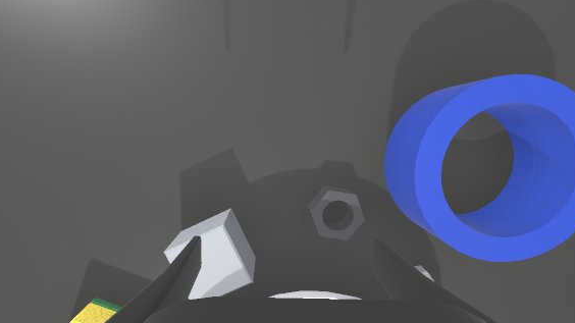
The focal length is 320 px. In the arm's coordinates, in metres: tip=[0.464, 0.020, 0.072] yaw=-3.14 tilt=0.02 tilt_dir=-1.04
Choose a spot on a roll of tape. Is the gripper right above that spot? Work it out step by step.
Roll of tape: pixel (534, 181)
Where the gripper would land: (279, 201)
Error right in the image ≈ 0.162 m
Error up in the image ≈ 0.022 m
Image right, in the arm's axes = (cos(yaw), sin(yaw)) = (cos(-3.14), sin(-3.14)) = (-1.000, -0.002)
Image up, in the arm's axes = (-sin(yaw), cos(yaw)) = (0.002, -1.000)
Move = error right × image right + error up × image up = 0.162 × (-1.000, -0.002) + 0.022 × (0.002, -1.000) = (-0.162, -0.022) m
New position = tip + move = (0.464, 0.020) + (-0.162, -0.022) = (0.302, -0.002) m
Distance to move = √((-0.162)² + (-0.022)²) = 0.163 m
Lined up (within 0.02 m)? 0.163 ≥ 0.02, so no
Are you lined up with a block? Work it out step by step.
Block: pixel (218, 256)
Where the gripper would land: (279, 201)
Error right in the image ≈ -0.038 m
Error up in the image ≈ -0.026 m
Image right, in the arm's axes = (cos(yaw), sin(yaw)) = (cos(-3.14), sin(-3.14)) = (-1.000, -0.002)
Image up, in the arm's axes = (-sin(yaw), cos(yaw)) = (0.002, -1.000)
Move = error right × image right + error up × image up = -0.038 × (-1.000, -0.002) + (-0.026) × (0.002, -1.000) = (0.038, 0.026) m
New position = tip + move = (0.464, 0.020) + (0.038, 0.026) = (0.502, 0.046) m
Distance to move = √(0.038² + 0.026²) = 0.046 m
Lined up (within 0.02 m)? 0.046 ≥ 0.02, so no
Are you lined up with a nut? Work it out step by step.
Nut: pixel (344, 224)
Where the gripper would land: (279, 201)
Error right in the image ≈ 0.045 m
Error up in the image ≈ -0.013 m
Image right, in the arm's axes = (cos(yaw), sin(yaw)) = (cos(-3.14), sin(-3.14)) = (-1.000, -0.002)
Image up, in the arm's axes = (-sin(yaw), cos(yaw)) = (0.002, -1.000)
Move = error right × image right + error up × image up = 0.045 × (-1.000, -0.002) + (-0.013) × (0.002, -1.000) = (-0.045, 0.013) m
New position = tip + move = (0.464, 0.020) + (-0.045, 0.013) = (0.419, 0.033) m
Distance to move = √((-0.045)² + 0.013²) = 0.047 m
Lined up (within 0.02 m)? 0.047 ≥ 0.02, so no
